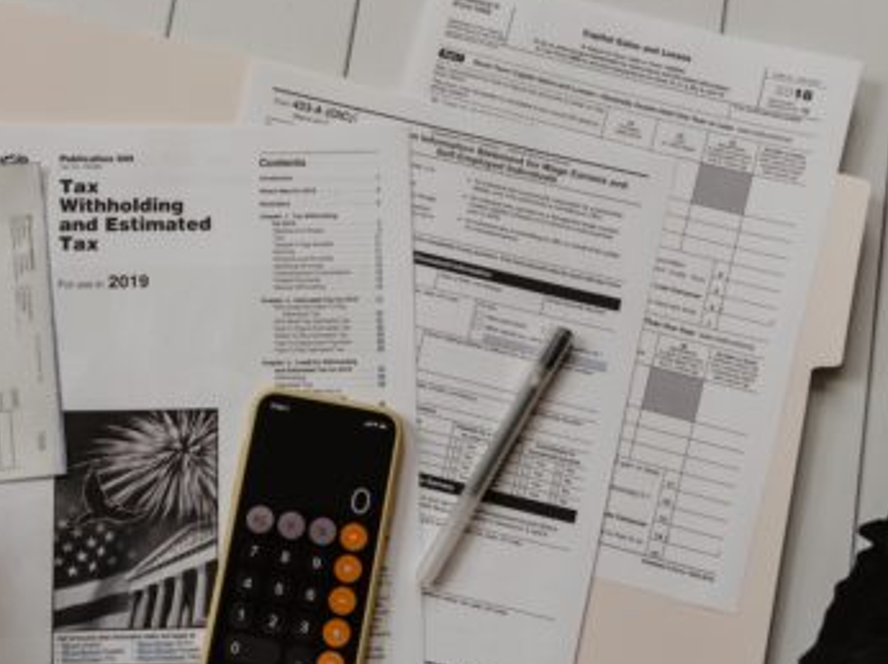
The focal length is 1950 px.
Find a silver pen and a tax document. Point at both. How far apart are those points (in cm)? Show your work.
Silver pen: pixel (496, 455), depth ≈ 90.2 cm
Tax document: pixel (478, 357), depth ≈ 91.6 cm
Gap across the image ≈ 4.6 cm
Depth gap = 91.6 − 90.2 = 1.4 cm
Total distance = √(gap across the image² + depth gap²) = √(4.6² + 1.4²) = 4.8 cm
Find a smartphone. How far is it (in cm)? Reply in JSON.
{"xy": [304, 555], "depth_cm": 89.7}
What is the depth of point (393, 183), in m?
0.924
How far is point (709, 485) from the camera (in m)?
0.907
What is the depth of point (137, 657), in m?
0.896
